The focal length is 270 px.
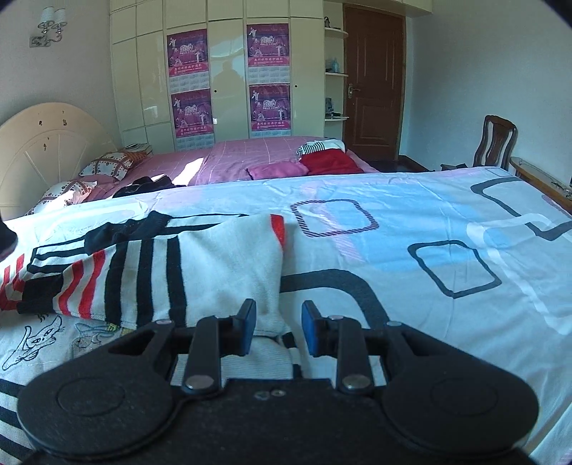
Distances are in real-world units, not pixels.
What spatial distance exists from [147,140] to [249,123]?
41.17 inches

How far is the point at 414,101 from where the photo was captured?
2656 millimetres

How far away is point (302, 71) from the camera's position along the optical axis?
2.123 metres

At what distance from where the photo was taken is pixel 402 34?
222.6 cm

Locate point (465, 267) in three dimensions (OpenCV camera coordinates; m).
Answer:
(0.230, 0.029, 0.277)

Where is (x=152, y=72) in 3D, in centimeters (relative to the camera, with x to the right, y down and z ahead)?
(-121.3, -160.8, 190.3)

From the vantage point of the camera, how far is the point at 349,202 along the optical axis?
421 millimetres

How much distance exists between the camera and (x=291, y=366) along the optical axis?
0.616ft

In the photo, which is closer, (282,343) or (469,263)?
(282,343)

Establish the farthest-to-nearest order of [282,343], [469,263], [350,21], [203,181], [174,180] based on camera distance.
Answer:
1. [350,21]
2. [174,180]
3. [203,181]
4. [469,263]
5. [282,343]

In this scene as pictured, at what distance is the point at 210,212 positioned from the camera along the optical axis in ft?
1.337

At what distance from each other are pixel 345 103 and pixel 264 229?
2986 millimetres

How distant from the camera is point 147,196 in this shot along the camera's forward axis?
0.480 meters

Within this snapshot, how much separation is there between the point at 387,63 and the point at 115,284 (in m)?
3.436

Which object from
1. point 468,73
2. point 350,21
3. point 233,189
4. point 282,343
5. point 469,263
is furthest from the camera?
point 350,21

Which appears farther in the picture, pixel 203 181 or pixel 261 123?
pixel 261 123

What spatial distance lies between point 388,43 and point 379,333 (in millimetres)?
3491

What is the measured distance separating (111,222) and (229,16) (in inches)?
94.67

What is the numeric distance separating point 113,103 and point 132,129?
0.362 metres

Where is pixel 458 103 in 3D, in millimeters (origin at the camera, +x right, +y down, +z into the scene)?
(1752, -1392, 1956)

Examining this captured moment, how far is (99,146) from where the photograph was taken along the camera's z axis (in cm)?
175.6

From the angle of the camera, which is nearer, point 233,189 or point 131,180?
point 233,189

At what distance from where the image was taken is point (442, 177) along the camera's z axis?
524 millimetres
